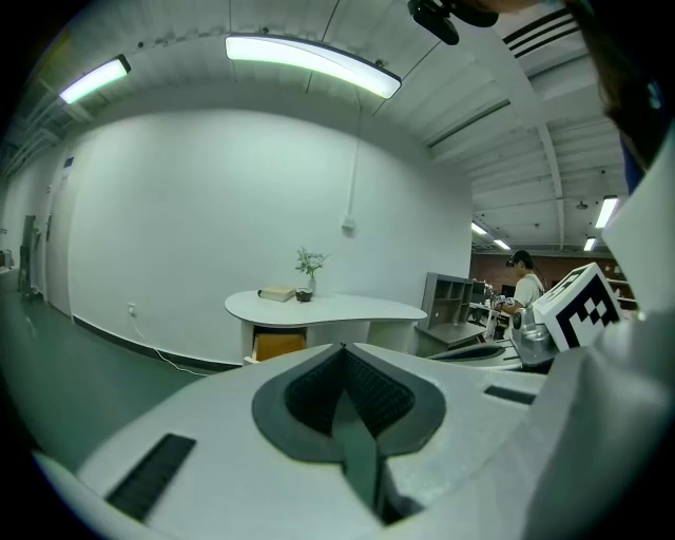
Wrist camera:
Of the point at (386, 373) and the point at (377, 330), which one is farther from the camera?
The point at (377, 330)

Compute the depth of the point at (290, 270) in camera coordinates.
113.6 cm

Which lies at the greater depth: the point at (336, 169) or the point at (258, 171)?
The point at (336, 169)

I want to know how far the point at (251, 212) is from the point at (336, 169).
76.5 cm

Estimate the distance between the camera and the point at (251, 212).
101.3 cm

